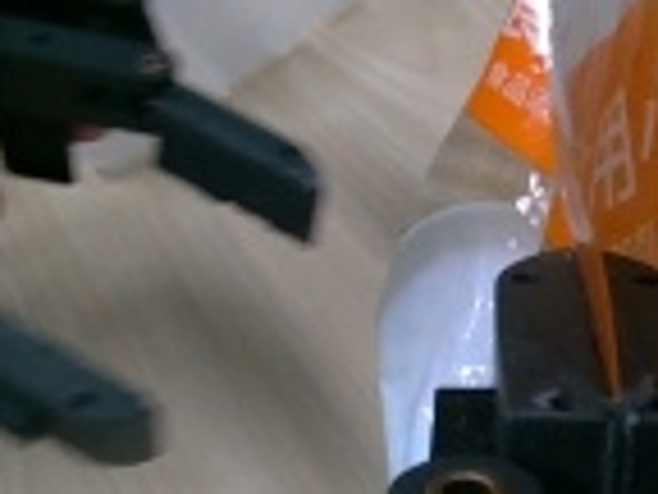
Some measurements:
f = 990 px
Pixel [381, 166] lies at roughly 313 mm from the camera.
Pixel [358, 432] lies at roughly 255 mm from the camera.
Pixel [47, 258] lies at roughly 361 mm from the camera.
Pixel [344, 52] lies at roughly 359 mm from the camera.
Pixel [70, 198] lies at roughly 377 mm from the camera.
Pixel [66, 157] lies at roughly 243 mm from the camera.
